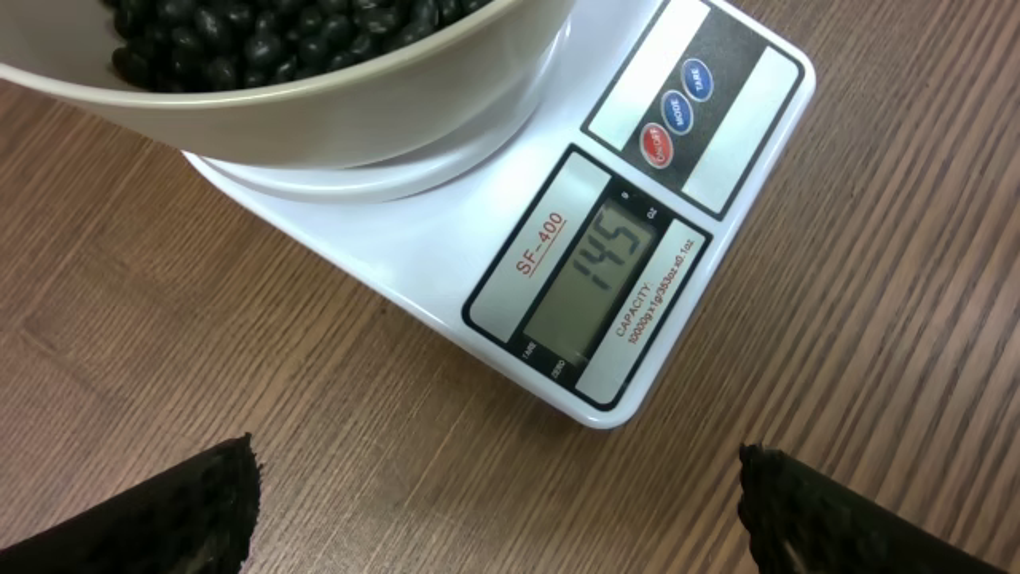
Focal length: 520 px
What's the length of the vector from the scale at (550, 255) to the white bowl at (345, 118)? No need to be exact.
~8 cm.
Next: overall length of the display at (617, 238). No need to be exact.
~5 cm.
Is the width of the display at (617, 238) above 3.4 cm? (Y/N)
N.
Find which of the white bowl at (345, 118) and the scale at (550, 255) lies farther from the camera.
The scale.
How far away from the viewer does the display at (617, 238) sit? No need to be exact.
~17 cm.
